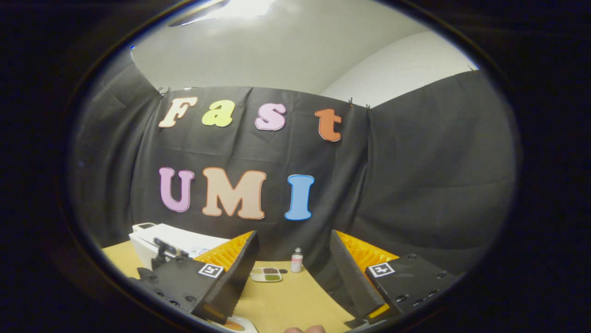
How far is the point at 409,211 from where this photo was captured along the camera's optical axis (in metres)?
0.577

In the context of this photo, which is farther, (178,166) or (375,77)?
(375,77)

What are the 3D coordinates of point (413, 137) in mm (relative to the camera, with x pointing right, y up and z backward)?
(683, 214, -640)

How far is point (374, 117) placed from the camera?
992 millimetres

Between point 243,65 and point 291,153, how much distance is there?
1712 mm

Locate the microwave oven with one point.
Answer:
[170,241]

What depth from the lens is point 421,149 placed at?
23.05 inches

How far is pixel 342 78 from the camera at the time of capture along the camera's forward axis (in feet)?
5.405

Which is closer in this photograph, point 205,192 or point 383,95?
point 205,192

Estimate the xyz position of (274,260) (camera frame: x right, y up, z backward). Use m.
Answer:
(-0.144, -0.666, -0.790)

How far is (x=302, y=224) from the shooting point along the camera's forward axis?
88.5 cm

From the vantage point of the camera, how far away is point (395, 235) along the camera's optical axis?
60.6cm

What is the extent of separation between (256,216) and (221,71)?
218.3cm

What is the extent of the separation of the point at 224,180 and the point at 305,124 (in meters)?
0.665

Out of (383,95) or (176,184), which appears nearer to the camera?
(176,184)

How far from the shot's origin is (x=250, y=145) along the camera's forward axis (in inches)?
33.92

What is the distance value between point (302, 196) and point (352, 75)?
1768mm

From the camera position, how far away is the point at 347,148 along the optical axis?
1.005 metres

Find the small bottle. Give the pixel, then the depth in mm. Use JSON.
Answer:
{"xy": [296, 261], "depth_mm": 667}
